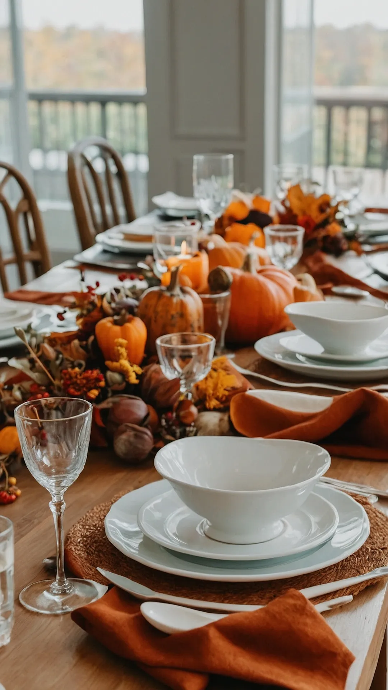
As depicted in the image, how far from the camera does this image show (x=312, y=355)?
1150mm

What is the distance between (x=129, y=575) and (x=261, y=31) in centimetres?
327

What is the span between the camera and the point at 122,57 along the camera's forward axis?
214 inches

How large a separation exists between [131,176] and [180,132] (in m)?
1.78

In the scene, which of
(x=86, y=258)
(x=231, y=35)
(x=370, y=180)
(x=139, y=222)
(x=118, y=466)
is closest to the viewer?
(x=118, y=466)

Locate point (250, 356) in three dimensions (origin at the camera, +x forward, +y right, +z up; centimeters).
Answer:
(126, 9, -2)

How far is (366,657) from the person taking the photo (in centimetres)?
54

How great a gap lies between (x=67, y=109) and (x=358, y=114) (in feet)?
6.89

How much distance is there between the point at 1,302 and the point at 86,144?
1.28 metres

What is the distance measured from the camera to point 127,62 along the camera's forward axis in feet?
18.0

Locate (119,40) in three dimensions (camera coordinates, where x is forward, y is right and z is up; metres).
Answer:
(5.34, -0.51, 2.08)

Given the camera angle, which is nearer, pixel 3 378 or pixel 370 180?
pixel 3 378

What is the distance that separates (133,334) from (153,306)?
5.7 inches

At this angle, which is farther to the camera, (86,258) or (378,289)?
(86,258)

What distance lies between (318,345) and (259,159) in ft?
8.54

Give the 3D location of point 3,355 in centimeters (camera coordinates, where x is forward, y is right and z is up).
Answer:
(125, -31, -2)

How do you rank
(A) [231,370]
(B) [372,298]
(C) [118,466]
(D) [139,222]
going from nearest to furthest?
(C) [118,466] < (A) [231,370] < (B) [372,298] < (D) [139,222]

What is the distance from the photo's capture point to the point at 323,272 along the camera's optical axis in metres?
1.72

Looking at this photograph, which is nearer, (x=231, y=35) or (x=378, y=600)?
(x=378, y=600)

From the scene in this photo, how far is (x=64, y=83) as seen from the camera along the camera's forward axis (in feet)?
18.4

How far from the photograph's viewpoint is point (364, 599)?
61 cm

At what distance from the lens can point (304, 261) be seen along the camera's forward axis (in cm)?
189

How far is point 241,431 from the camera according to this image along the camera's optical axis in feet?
3.06
